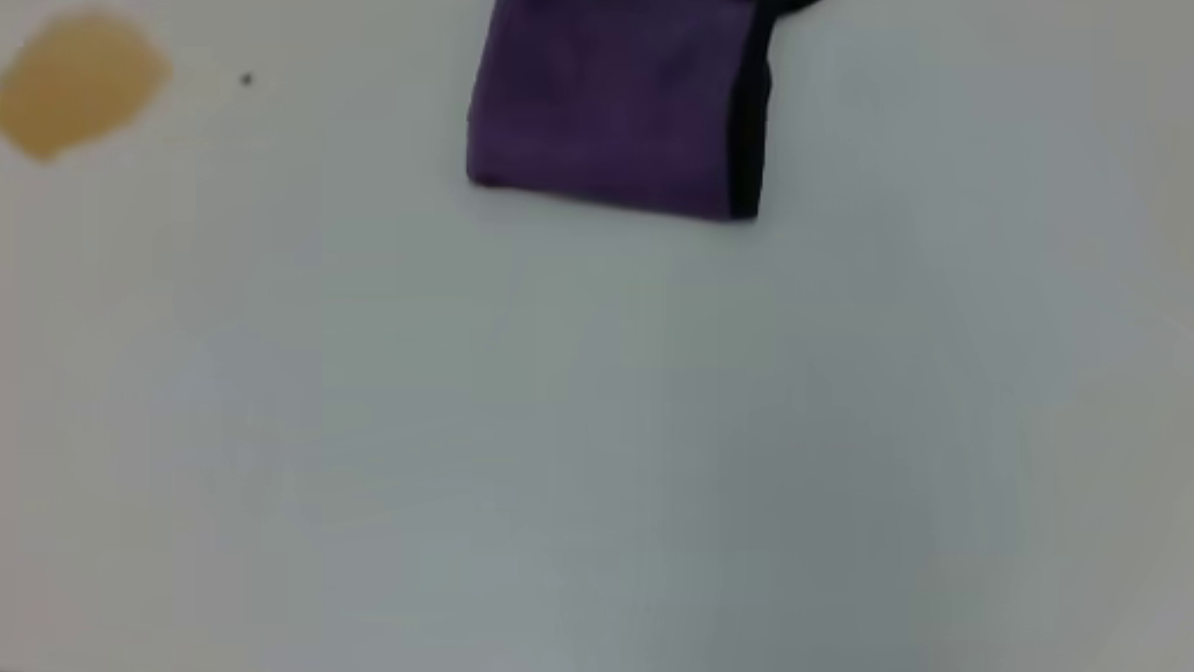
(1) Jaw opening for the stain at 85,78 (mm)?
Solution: 67
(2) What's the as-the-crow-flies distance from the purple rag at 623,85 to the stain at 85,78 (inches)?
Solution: 8.3
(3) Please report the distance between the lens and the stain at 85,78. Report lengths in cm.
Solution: 56.3
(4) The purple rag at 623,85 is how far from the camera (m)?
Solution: 0.557
